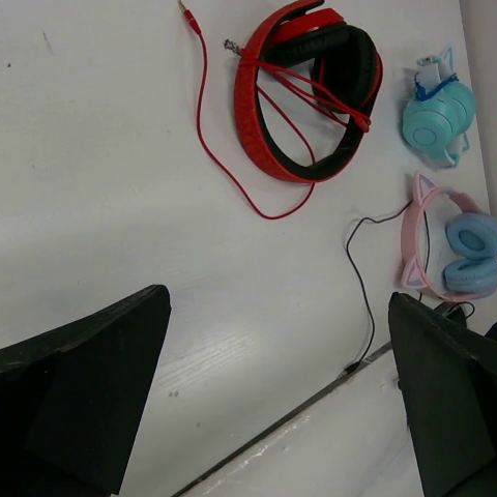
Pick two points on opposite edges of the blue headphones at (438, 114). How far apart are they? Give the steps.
Actual size ≈ 17.2 cm
Edge pixels: (431, 162), (448, 48)
Apparent size = √((448 − 431)² + (162 − 48)²) = 115 px
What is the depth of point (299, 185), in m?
0.46
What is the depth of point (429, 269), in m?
0.64
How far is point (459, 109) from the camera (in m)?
0.57
